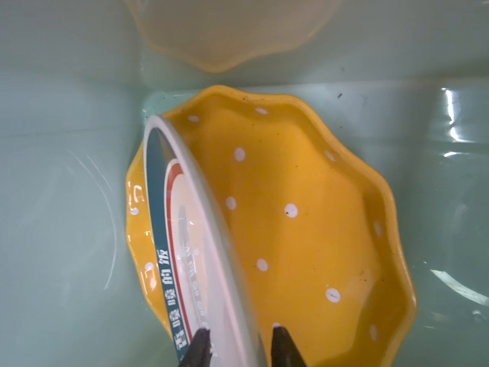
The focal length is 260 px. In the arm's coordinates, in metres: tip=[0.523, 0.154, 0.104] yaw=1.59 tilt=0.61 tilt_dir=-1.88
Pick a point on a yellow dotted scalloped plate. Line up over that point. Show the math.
Yellow dotted scalloped plate: pixel (307, 232)
Spot straight below the gripper: (307, 252)
Gap right in the picture: about 0.000 m
Gap up in the picture: about 0.011 m
Picture right, in the arm's axes = (cos(yaw), sin(yaw)) = (cos(1.59), sin(1.59)) = (-0.019, 1.000)
Picture up, in the arm's axes = (-sin(yaw), cos(yaw)) = (-1.000, -0.019)
Move = gap right * picture right + gap up * picture up = 0.000 * (-0.019, 1.000) + 0.011 * (-1.000, -0.019) = (-0.011, 0.000) m
Goal = tip + move = (0.523, 0.154) + (-0.011, 0.000) = (0.512, 0.154) m
Distance to move = sqrt((-0.011)^2 + 0.000^2) = 0.011 m
Lined up already (within 0.02 m)? 0.011 < 0.02, so yes
